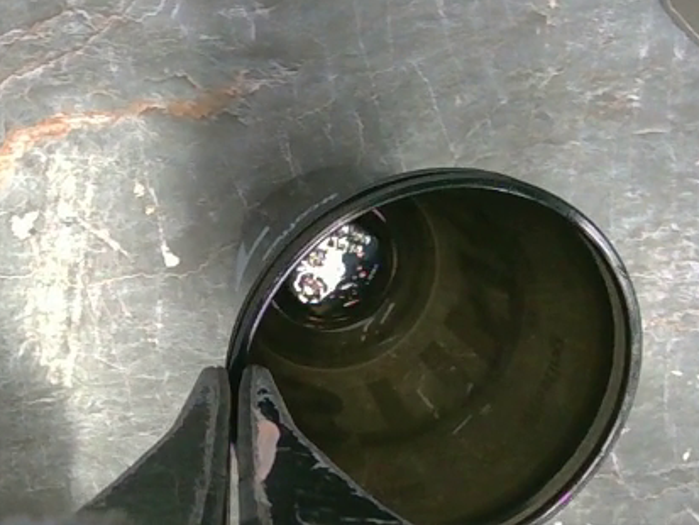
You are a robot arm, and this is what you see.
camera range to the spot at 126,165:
22.6 cm.
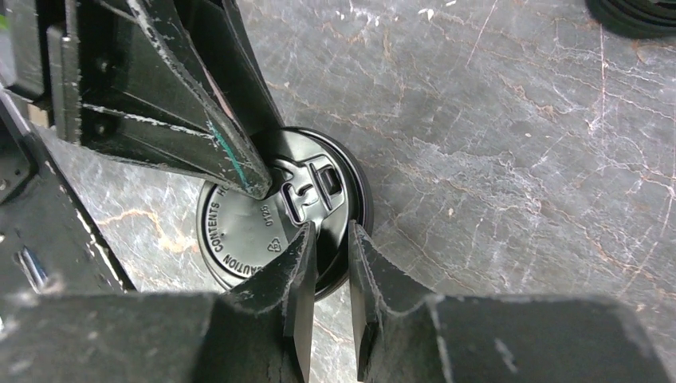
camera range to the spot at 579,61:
23.6 cm.
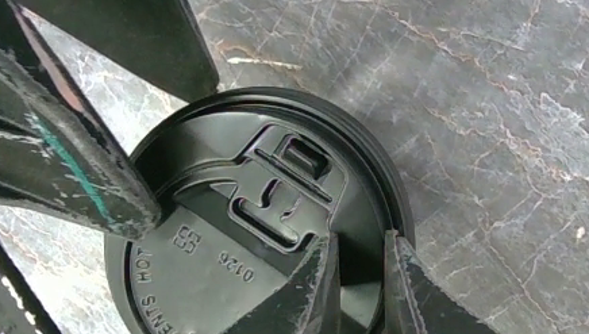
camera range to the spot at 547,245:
23.5 cm.
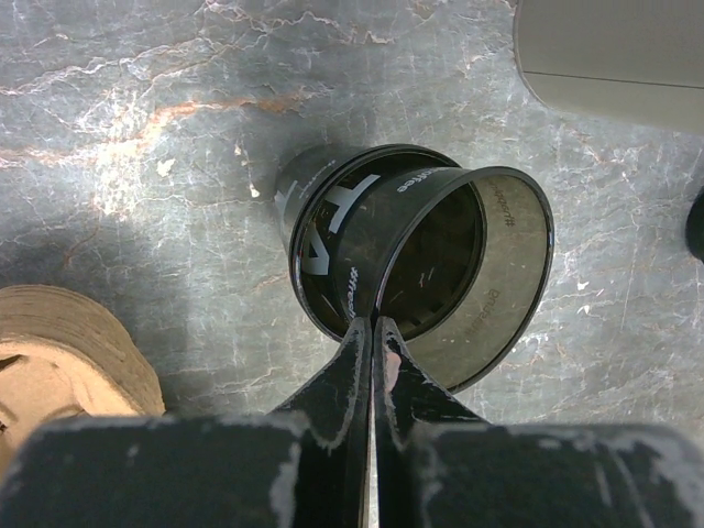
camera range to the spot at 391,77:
26.8 cm.
